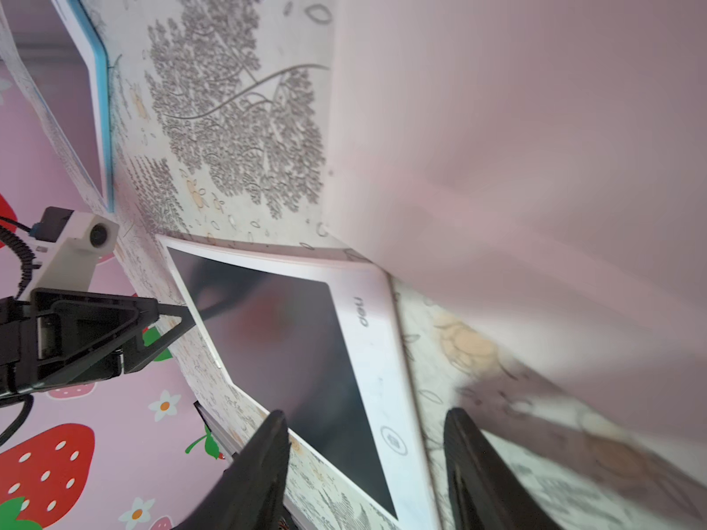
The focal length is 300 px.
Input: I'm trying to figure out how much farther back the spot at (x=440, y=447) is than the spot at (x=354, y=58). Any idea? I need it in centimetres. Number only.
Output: 4.8
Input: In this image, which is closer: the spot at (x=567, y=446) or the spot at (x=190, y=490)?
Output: spot at (x=567, y=446)
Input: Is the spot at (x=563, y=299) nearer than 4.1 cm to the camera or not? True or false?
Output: False.
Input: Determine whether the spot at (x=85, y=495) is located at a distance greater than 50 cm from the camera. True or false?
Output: True.
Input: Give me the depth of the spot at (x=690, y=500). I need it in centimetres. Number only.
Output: 6.1
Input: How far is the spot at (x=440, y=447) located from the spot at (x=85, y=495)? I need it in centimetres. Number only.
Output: 82.4
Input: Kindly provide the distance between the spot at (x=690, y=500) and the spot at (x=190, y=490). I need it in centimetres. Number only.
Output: 94.6
